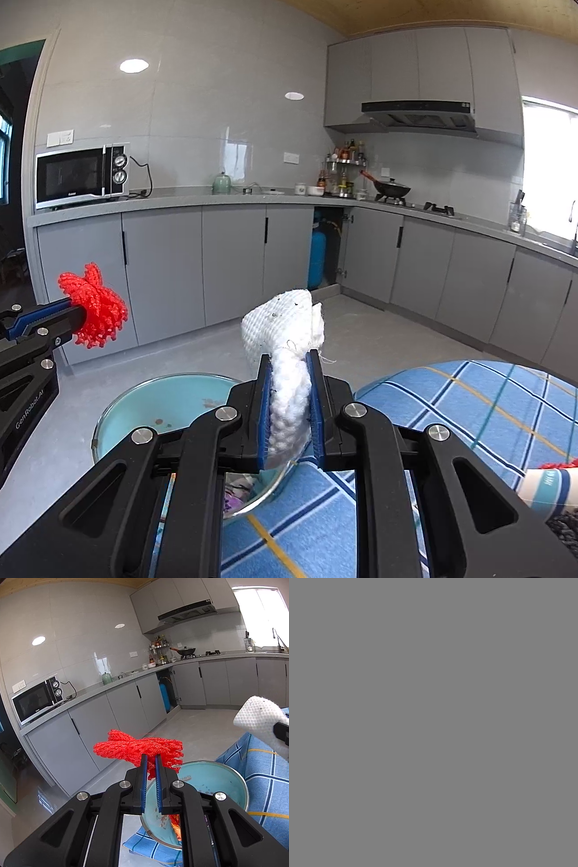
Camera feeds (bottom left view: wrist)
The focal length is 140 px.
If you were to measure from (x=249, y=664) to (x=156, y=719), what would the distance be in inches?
56.16

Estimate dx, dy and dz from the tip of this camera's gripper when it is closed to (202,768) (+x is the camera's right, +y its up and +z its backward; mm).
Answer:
(139, -78, -178)

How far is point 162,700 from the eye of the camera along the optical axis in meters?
1.82

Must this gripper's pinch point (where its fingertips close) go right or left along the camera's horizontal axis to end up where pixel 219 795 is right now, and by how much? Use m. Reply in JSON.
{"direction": "right", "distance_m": 0.037}

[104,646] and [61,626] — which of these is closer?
[61,626]

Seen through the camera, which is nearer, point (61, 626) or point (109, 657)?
point (61, 626)

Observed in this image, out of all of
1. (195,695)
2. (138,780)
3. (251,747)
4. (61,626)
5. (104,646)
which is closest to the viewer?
(138,780)

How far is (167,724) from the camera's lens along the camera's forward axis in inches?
74.16

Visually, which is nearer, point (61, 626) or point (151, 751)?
point (151, 751)

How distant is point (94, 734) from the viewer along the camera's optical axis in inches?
45.27

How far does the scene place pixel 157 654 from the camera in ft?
7.88

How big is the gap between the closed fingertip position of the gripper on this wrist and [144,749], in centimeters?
1.2

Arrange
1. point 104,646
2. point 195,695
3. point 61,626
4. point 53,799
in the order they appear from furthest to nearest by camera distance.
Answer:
point 195,695
point 104,646
point 61,626
point 53,799

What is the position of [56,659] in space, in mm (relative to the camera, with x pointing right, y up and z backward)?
(-1051, 751, -1249)

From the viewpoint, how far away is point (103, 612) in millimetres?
1572

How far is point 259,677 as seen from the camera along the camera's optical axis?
3.885 feet

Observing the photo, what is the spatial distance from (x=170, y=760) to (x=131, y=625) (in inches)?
101.17

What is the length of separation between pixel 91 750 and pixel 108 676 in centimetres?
102.4

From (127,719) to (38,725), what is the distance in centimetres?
87.0

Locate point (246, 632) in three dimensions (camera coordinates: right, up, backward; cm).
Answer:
(152.3, 137.9, -129.3)

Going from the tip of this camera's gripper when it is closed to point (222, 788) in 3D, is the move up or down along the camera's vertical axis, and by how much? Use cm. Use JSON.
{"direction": "down", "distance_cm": 13.3}

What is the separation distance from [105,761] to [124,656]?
5.192ft

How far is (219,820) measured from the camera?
0.05m

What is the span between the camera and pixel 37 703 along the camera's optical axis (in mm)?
859

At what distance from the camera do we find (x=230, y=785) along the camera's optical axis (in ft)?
0.81

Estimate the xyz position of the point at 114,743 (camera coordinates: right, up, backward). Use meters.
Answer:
(-0.036, -0.026, -0.160)

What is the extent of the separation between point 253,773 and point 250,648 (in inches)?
86.92
